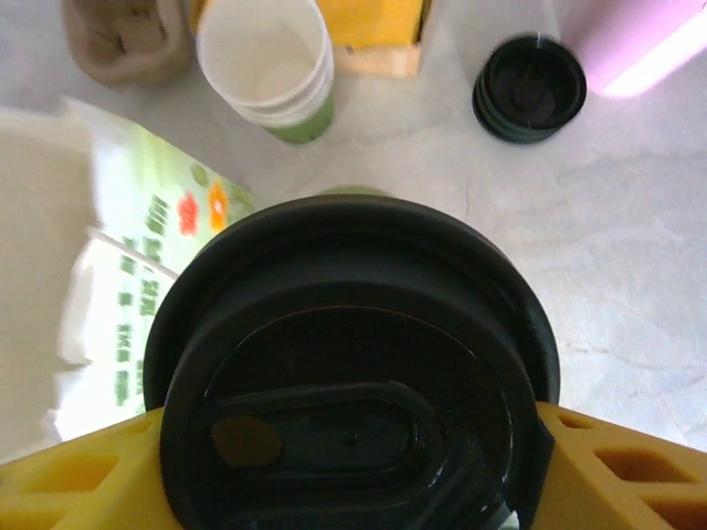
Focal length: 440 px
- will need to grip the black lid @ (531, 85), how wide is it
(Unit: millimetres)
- 92 mm.
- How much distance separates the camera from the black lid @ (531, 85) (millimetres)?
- 380 mm.
